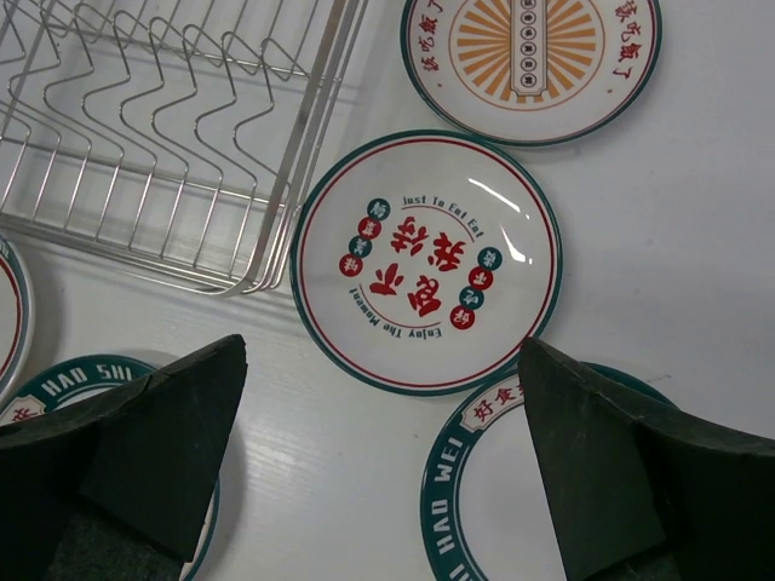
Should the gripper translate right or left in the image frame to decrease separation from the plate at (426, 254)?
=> right
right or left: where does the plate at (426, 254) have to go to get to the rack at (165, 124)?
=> left
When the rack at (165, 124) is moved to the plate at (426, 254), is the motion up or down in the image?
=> down
